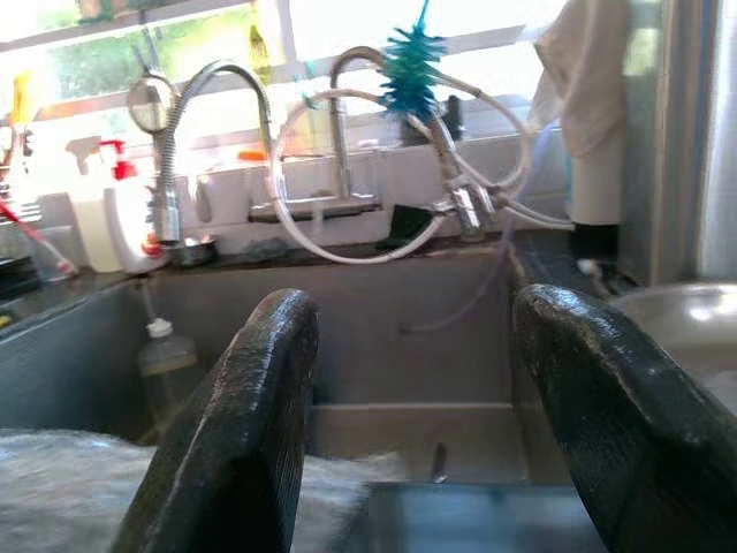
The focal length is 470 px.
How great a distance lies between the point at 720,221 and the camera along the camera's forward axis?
29.4 cm

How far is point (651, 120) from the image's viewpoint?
0.32 meters

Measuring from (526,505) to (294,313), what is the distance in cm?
14.0

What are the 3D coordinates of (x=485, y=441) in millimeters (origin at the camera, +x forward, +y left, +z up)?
(580, -150, -217)

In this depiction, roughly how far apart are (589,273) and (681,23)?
8.12 inches

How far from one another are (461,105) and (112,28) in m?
0.53

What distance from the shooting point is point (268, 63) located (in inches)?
25.29

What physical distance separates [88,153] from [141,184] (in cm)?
10.1

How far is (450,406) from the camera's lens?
0.65m

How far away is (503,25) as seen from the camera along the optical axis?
1.889 feet

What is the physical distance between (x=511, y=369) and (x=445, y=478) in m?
0.16

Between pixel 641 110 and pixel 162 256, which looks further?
pixel 162 256

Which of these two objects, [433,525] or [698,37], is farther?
[698,37]

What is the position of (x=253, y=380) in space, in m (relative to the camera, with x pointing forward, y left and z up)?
(0.064, 0.016, -0.015)

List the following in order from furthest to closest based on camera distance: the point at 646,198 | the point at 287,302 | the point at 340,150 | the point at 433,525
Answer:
the point at 340,150
the point at 646,198
the point at 433,525
the point at 287,302

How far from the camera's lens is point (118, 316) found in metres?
0.64

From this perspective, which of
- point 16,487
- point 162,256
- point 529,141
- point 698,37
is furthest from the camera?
point 162,256

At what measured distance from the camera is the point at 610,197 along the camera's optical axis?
0.46 metres

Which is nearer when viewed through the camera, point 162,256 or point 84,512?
point 84,512

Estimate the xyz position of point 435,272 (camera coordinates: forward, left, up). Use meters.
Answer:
(0.595, -0.089, -0.003)

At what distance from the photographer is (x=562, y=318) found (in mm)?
79

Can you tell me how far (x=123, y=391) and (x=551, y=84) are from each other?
0.67m

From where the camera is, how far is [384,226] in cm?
65.9
